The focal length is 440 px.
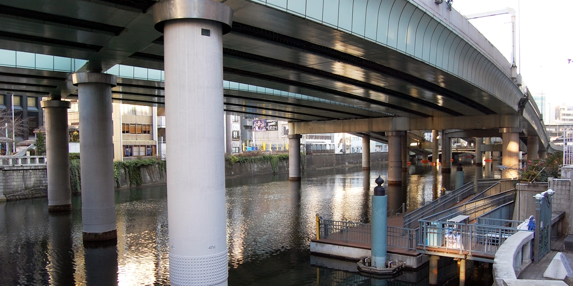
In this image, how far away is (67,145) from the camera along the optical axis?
95.1 feet

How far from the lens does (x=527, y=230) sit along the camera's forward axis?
1055 centimetres

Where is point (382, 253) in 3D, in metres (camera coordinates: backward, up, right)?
(-14.33, -3.60, 3.13)

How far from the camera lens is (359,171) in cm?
7206

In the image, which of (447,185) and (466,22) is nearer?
(466,22)

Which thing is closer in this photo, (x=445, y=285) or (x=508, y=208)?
(x=445, y=285)

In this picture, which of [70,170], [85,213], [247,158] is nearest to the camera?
[85,213]

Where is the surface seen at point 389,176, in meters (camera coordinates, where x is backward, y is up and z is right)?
(-47.62, -3.63, 11.18)

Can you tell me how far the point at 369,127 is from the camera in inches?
1981

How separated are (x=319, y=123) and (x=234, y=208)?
1068 inches

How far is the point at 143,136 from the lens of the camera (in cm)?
5725

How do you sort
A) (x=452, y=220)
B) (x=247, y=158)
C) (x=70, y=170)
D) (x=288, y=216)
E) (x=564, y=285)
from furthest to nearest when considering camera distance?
(x=247, y=158)
(x=70, y=170)
(x=288, y=216)
(x=452, y=220)
(x=564, y=285)

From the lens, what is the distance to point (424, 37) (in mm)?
18125

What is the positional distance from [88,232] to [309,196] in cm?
1999

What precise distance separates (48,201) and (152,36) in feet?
64.9

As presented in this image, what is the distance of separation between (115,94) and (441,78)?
21381mm

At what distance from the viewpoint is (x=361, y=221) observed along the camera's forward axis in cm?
2305

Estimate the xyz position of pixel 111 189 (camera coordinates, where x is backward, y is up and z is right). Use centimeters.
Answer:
(-1938, -205, -771)

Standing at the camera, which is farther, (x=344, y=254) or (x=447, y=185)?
(x=447, y=185)

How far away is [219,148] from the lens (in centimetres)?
1055

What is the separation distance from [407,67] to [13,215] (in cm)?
2459

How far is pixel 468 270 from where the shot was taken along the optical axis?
48.6 ft

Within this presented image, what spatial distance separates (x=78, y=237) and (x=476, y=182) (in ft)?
76.7
